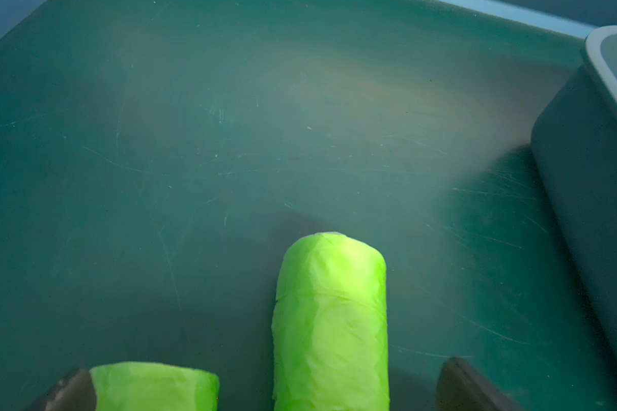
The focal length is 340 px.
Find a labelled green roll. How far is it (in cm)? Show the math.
Location: (330, 299)
Edge pixels: (274, 345), (387, 345)
Apparent size = 387 - 274 = 113 px
Real size ≈ 4.2 cm
Distance from the camera = focal length × real size / apparent size = 340 × 4.2 / 113 = 12.6 cm
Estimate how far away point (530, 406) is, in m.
0.150
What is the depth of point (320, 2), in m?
0.320
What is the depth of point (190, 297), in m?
0.159
